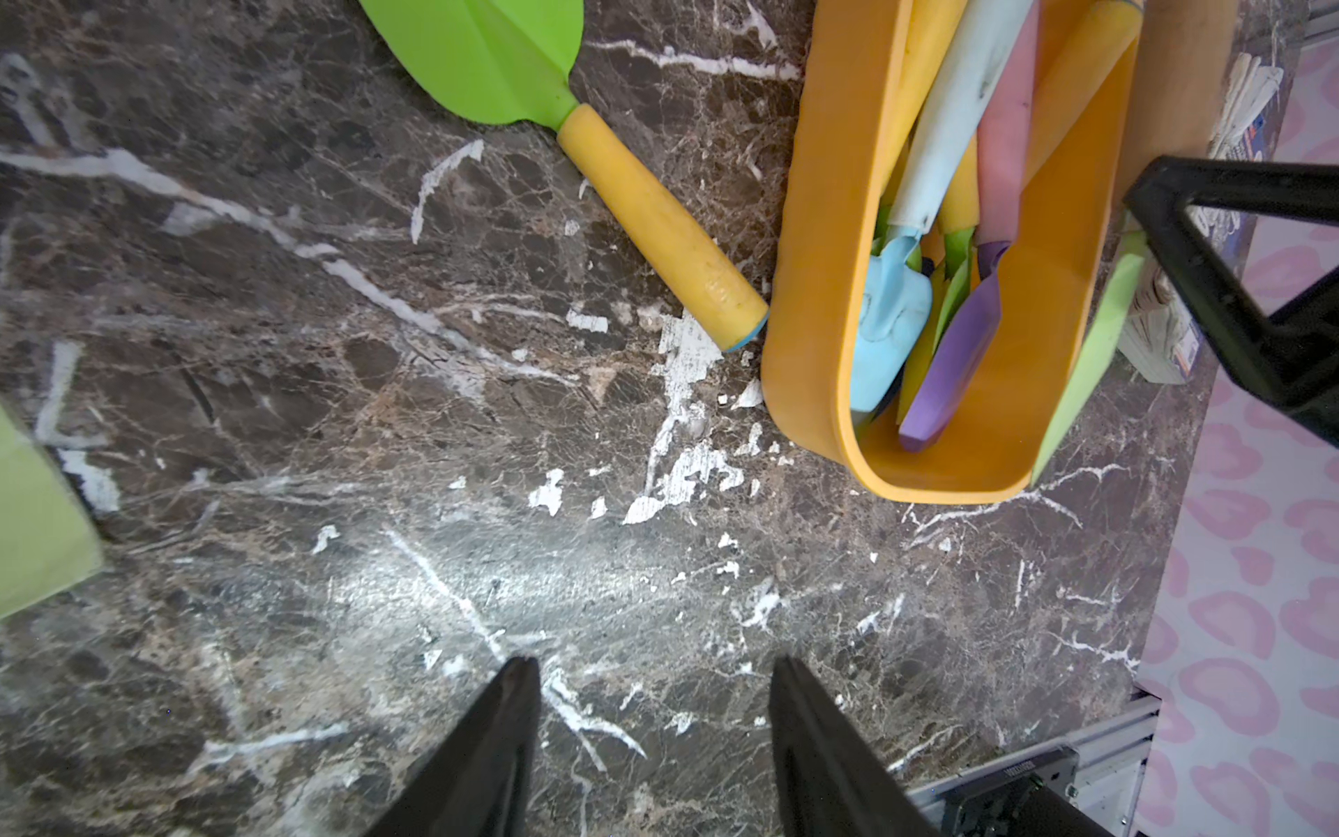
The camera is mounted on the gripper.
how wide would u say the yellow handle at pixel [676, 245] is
2.2 centimetres
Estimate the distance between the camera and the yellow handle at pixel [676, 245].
17.7 centimetres
